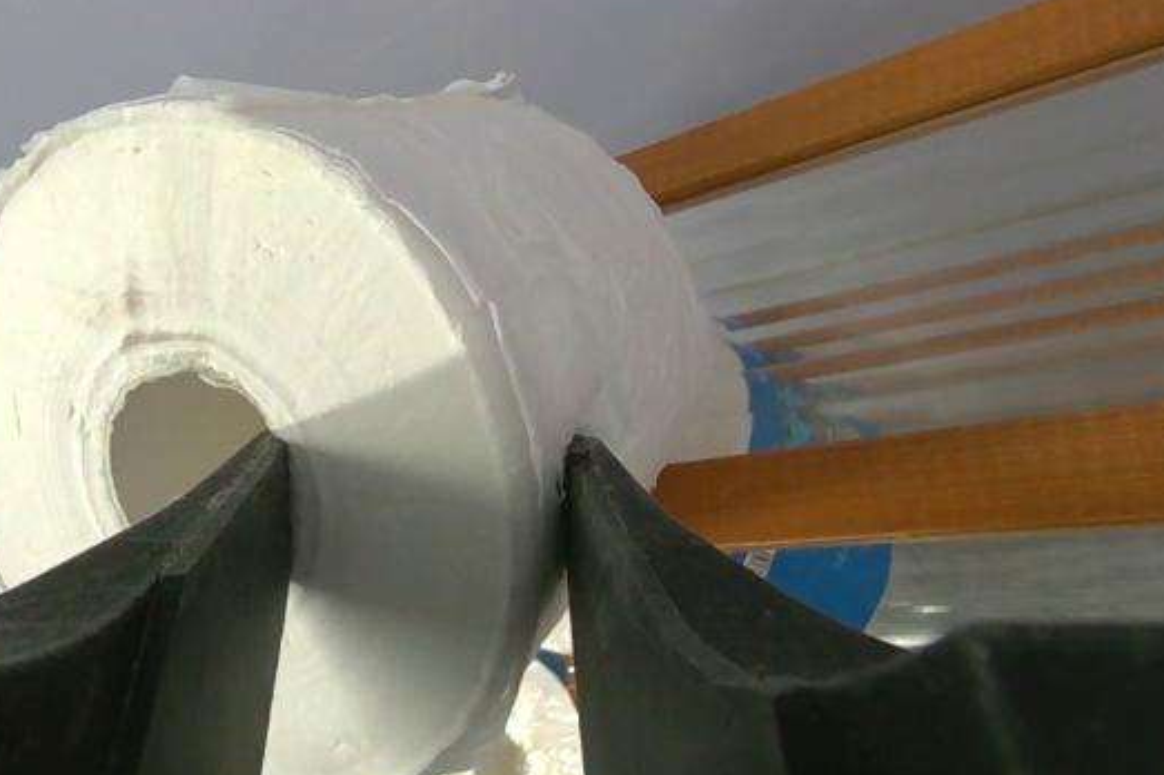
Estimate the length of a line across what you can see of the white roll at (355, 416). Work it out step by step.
True size ≈ 9.7 cm
Edges: (39, 137), (553, 591)
Size in the image = sqrt((553 - 39)^2 + (591 - 137)^2) = 686 px
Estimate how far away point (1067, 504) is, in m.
0.164
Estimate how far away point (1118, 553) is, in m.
0.398
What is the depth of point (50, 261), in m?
0.144
